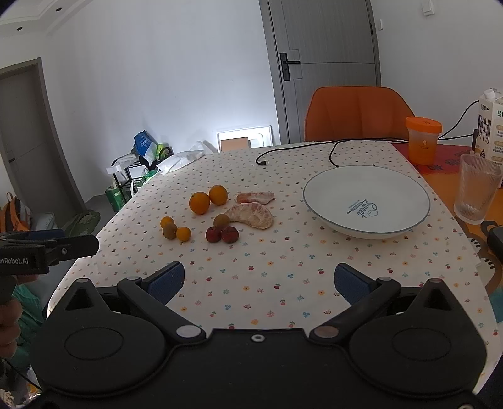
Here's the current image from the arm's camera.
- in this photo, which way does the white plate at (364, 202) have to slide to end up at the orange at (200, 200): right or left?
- left
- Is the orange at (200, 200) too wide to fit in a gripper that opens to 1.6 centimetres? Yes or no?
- yes
